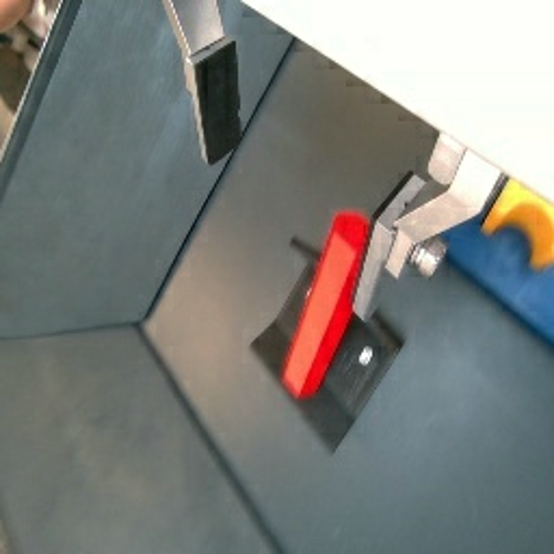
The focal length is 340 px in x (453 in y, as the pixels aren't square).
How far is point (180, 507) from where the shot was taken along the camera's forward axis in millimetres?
383

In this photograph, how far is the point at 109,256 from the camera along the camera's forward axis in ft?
1.469

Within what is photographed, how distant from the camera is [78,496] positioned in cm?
37.7

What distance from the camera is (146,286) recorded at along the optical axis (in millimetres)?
469

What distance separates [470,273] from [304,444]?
0.216m

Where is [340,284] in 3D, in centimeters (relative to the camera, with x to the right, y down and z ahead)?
(5.5, 0.4, 26.3)

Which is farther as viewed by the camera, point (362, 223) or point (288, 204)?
point (288, 204)

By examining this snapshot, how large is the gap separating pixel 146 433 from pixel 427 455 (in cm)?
32.0

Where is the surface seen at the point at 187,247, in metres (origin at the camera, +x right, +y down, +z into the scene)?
(-0.114, -0.030, 0.463)

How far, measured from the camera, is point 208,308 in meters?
0.442

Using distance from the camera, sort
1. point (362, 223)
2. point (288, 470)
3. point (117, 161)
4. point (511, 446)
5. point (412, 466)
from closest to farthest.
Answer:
point (362, 223), point (511, 446), point (412, 466), point (288, 470), point (117, 161)

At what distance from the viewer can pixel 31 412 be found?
0.414 meters

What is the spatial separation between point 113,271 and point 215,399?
189 millimetres

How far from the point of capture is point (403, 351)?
34.0cm

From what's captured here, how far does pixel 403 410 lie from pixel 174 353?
0.294m

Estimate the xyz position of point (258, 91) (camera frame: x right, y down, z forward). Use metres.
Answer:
(-0.015, -0.173, 0.419)

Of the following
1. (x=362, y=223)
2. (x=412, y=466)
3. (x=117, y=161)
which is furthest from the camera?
(x=117, y=161)

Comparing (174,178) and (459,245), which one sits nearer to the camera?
(459,245)

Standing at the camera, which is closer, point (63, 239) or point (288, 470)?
point (288, 470)

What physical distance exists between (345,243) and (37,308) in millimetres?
426

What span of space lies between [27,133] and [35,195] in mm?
55

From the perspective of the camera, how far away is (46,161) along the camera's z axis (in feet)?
1.318

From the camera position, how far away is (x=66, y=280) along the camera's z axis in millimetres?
448
